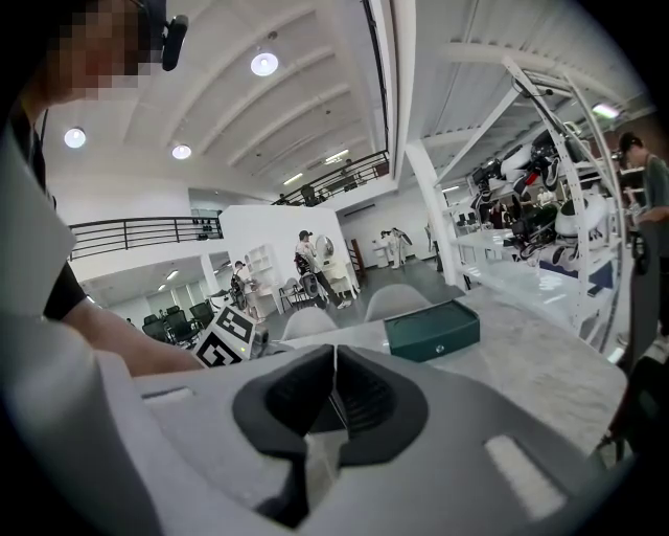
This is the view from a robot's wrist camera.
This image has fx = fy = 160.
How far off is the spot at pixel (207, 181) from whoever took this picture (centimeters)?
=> 443.8 cm
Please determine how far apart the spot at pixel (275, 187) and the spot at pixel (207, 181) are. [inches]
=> 135.3 in
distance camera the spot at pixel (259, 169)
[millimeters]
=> 6034 mm
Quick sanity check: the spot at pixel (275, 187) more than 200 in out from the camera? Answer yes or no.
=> yes
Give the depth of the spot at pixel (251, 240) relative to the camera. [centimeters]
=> 430.3 cm
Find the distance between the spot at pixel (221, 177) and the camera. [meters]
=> 4.899 m
